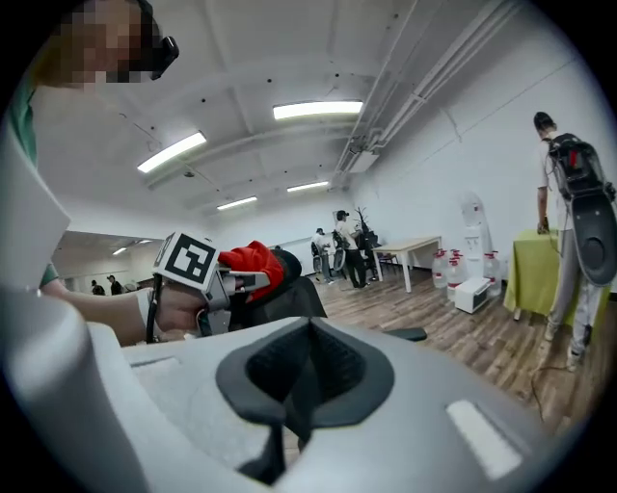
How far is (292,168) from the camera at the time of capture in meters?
4.263

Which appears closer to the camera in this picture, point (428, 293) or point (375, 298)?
point (428, 293)

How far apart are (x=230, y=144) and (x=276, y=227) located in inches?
140.00

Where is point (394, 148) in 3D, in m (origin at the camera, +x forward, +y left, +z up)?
(2.796, -2.029, 2.317)

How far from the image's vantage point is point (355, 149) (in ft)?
10.126

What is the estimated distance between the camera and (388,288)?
262.1 cm

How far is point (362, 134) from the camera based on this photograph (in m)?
2.834

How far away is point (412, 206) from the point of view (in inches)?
112.20

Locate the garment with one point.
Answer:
[248, 263]

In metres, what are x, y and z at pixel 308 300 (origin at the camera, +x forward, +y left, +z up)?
(0.615, 0.004, -0.245)

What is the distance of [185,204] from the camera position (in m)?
4.020

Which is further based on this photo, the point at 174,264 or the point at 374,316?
the point at 374,316

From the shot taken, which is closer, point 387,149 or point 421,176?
point 421,176

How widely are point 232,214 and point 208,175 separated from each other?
2.334 meters

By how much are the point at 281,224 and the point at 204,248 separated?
5723mm

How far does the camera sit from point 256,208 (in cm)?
563.7

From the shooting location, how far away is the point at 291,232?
580.3cm

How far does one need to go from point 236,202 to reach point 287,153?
2153mm
